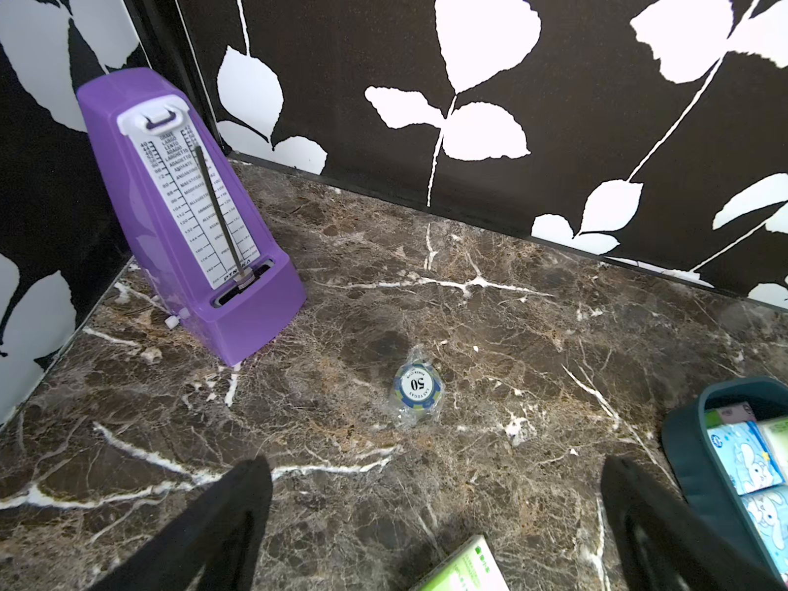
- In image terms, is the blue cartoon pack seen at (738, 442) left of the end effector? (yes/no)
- No
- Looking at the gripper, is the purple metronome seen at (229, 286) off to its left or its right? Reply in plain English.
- From what I can see, left.
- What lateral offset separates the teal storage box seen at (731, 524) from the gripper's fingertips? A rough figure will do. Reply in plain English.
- About 252 mm to the right.
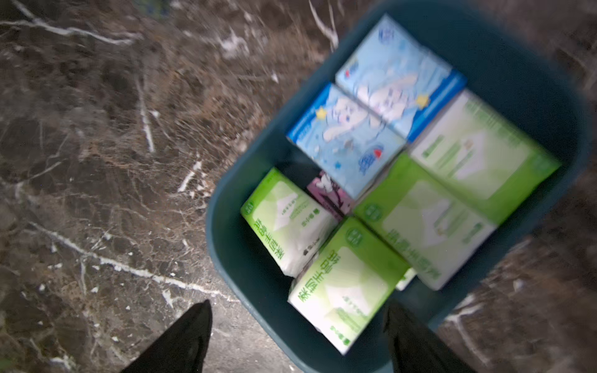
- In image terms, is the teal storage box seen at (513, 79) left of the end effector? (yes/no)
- No
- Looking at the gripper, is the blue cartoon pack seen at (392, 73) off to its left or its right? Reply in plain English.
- From what I can see, right.
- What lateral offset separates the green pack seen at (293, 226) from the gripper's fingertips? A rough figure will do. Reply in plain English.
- About 3 mm to the left.
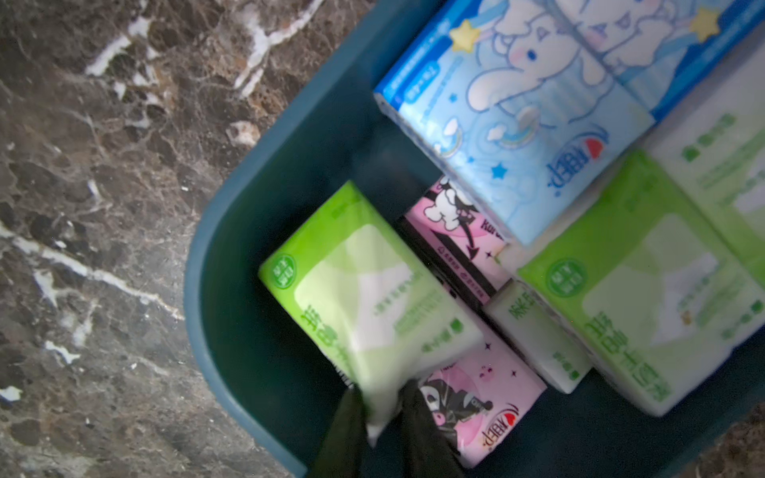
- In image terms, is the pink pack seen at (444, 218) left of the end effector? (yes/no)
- No
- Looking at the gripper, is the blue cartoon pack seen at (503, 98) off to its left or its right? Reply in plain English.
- From what I can see, right.
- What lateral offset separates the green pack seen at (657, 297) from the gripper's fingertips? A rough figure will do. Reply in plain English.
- About 87 mm to the right.
